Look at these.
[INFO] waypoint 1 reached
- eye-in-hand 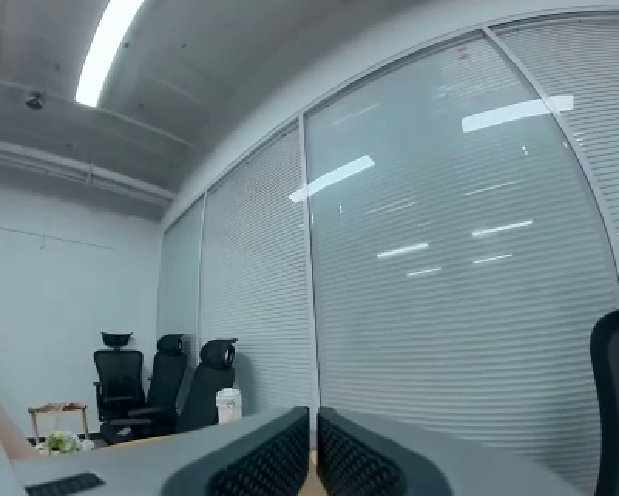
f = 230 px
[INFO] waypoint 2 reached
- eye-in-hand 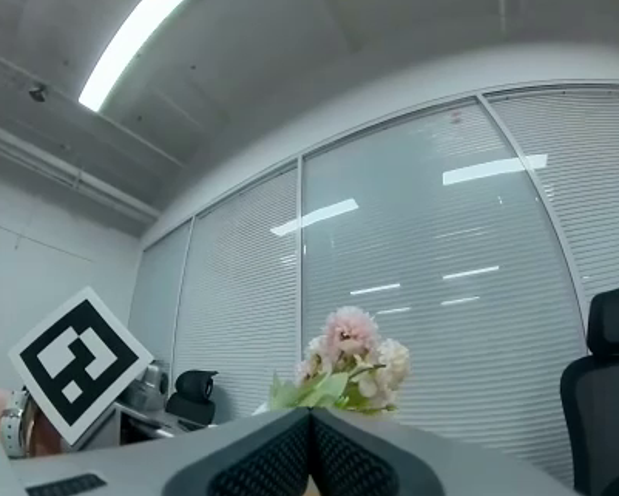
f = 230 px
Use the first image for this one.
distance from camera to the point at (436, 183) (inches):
30.5
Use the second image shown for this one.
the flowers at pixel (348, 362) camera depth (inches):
7.7
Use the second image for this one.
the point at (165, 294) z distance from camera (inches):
66.6
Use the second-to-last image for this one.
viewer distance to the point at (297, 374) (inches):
35.5
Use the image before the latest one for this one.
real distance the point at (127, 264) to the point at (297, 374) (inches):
94.3
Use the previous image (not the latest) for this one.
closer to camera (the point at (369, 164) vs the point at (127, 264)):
point at (369, 164)
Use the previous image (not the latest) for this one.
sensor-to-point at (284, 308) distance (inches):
41.1
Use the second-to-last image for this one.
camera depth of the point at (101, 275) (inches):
79.3
